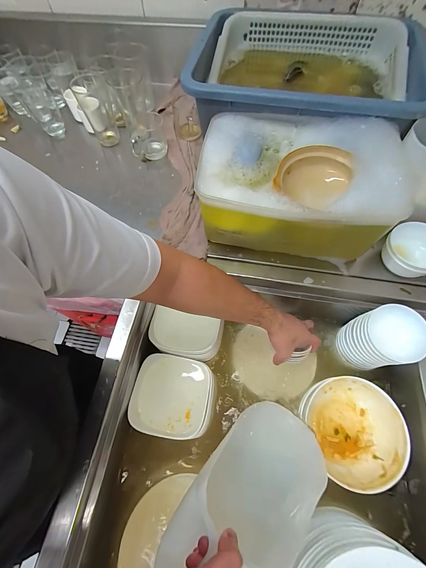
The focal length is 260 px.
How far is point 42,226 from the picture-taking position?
0.641ft

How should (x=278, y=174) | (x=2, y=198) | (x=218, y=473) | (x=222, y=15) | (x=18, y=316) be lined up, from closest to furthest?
(x=2, y=198)
(x=18, y=316)
(x=218, y=473)
(x=278, y=174)
(x=222, y=15)

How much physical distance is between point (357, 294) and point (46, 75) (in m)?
1.04

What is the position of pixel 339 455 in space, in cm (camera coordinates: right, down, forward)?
(25.0, 34.1, 50.8)

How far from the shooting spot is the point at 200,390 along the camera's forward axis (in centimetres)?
54.7

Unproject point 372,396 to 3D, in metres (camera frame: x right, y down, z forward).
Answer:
(0.323, 0.227, 0.520)

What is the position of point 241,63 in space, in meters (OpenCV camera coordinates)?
(0.076, -0.596, 0.692)

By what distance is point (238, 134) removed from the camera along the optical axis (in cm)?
51.0

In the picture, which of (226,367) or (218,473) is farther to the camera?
(226,367)

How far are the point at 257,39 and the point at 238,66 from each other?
9.2 cm

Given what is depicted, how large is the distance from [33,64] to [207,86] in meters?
0.63

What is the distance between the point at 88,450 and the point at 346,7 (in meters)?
1.18

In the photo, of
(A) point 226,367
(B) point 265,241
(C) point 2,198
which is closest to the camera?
(C) point 2,198

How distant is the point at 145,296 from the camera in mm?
369

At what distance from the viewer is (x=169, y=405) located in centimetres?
53.0

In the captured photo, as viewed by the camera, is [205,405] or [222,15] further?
[222,15]

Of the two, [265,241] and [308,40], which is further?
[308,40]

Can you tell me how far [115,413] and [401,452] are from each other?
0.53m

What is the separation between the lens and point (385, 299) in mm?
516

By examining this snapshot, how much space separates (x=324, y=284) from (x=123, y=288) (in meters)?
0.41

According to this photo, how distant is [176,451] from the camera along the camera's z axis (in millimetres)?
518

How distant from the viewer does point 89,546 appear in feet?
1.50

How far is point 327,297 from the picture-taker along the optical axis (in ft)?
1.80
